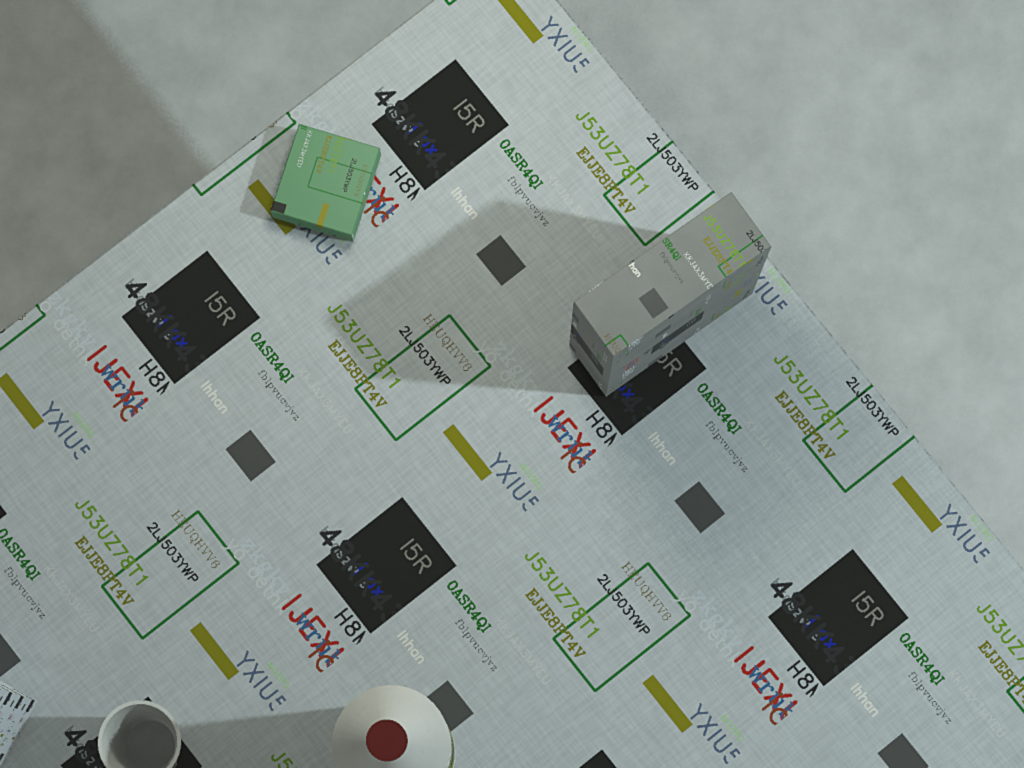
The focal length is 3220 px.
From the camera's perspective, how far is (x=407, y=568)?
2656 mm

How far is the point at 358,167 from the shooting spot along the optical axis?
8.782ft

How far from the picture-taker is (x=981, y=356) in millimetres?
3320

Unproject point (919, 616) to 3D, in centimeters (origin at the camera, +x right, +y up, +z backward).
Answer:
(33.5, -19.1, -264.9)

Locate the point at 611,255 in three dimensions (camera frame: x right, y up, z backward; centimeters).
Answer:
(8.3, 10.8, -269.4)

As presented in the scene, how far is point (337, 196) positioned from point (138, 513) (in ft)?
1.02

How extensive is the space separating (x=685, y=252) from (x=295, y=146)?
15.10 inches

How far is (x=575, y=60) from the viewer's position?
2.72m

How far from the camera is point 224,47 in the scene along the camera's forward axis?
3.37 meters

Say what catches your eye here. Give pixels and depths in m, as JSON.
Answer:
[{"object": "box", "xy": [668, 294], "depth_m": 2.476}, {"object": "cup", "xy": [139, 737], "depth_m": 2.632}]

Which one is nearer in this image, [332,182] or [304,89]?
[332,182]

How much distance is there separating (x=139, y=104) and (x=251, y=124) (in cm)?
11.9

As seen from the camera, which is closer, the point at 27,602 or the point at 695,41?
the point at 27,602

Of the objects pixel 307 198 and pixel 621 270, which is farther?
pixel 307 198

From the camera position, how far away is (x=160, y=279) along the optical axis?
8.832ft

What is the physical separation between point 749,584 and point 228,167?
55.8cm

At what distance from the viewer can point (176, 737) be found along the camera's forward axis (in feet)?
8.42

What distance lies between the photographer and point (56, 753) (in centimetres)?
263.4
